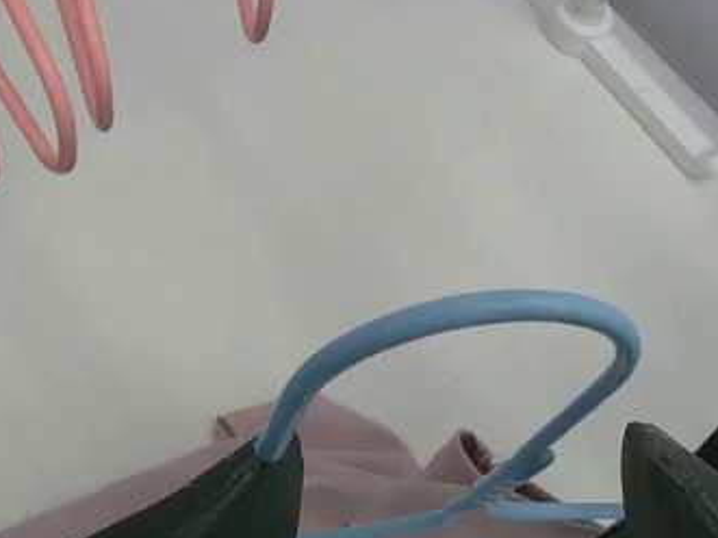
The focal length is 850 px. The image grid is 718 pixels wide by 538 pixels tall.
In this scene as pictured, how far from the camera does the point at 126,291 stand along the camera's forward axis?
55.9 centimetres

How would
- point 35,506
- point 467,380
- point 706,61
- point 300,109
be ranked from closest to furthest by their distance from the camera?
point 35,506
point 467,380
point 300,109
point 706,61

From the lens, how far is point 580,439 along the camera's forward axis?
56.2 cm

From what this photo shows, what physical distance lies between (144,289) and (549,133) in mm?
352

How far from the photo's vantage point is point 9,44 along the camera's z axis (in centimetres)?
64.4

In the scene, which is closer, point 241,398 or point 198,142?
point 241,398

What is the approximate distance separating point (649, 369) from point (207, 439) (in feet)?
1.041

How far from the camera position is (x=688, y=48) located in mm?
811

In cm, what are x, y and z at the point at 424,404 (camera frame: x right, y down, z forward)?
(4.4, 9.0, 55.4)

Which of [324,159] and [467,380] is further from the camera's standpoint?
[324,159]

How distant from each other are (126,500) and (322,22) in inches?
16.67

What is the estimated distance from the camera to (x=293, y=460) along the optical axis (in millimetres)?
144

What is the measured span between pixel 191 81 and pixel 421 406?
11.83 inches

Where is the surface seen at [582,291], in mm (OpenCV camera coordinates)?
(168, 17, 625)

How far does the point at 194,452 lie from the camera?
1.634 feet

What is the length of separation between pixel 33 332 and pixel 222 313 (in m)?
0.112

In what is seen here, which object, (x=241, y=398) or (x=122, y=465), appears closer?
(x=122, y=465)

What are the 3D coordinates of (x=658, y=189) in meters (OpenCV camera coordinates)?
(0.252, -0.067, 0.697)

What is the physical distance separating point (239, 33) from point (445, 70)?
168mm

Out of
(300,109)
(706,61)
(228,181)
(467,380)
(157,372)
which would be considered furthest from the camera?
(706,61)

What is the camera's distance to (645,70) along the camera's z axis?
738 millimetres

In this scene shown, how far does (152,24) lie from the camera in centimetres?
67.9

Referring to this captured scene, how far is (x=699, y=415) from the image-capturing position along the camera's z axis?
59.0 cm
